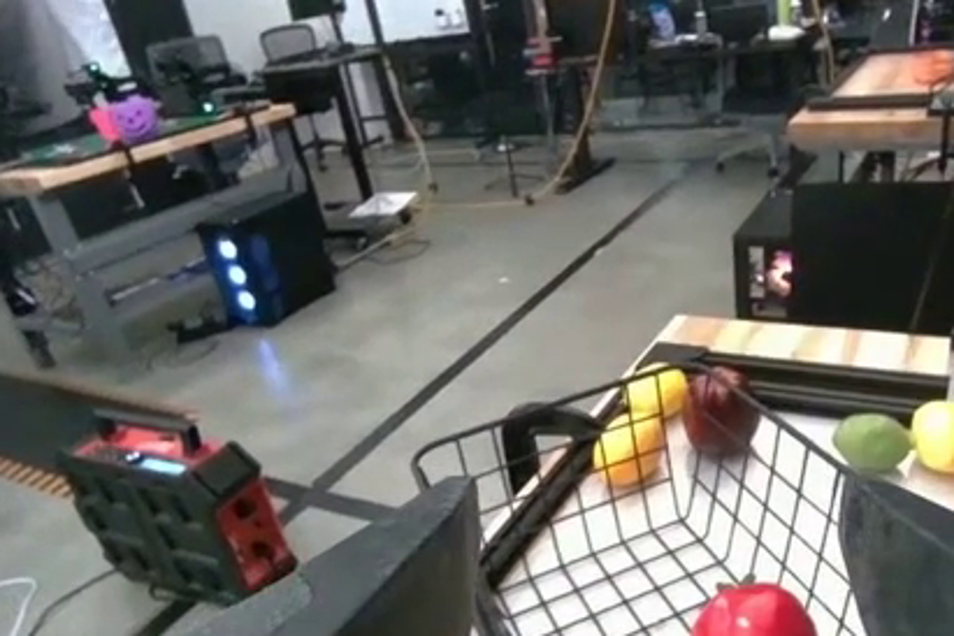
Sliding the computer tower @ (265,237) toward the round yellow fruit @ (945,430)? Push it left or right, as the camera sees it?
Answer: right
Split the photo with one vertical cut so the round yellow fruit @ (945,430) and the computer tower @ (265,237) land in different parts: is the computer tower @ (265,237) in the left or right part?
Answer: left
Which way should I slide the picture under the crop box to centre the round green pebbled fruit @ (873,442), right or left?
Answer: left
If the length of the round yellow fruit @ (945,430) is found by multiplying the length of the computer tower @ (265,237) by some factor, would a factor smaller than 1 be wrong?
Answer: no
